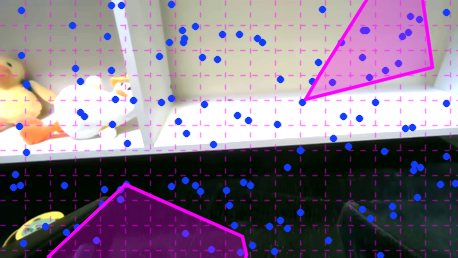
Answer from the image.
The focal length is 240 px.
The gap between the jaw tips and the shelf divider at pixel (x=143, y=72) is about 245 mm.
